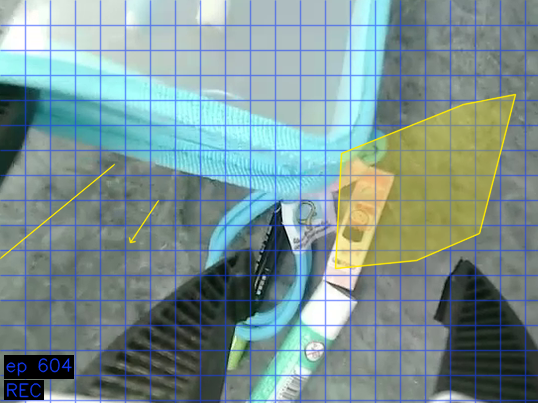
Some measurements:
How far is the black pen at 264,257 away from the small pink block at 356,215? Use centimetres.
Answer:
Around 5.1 centimetres.
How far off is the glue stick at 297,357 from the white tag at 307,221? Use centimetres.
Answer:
About 6.5 centimetres apart.
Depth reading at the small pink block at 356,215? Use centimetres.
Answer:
About 21.8 centimetres from the camera.
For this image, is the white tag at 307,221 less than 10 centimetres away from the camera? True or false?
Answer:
false
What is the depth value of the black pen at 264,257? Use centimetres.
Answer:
The depth is 22.5 centimetres.
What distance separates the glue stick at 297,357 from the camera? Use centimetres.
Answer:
Roughly 20.8 centimetres from the viewpoint.
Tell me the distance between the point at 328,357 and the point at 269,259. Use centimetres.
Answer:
roughly 5.7 centimetres
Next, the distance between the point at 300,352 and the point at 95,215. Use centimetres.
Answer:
That's roughly 12.2 centimetres.
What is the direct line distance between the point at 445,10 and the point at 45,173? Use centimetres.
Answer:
Estimated: 22.1 centimetres.
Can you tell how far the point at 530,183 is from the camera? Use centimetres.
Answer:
The depth is 22.1 centimetres.
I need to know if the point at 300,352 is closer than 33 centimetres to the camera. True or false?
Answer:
true
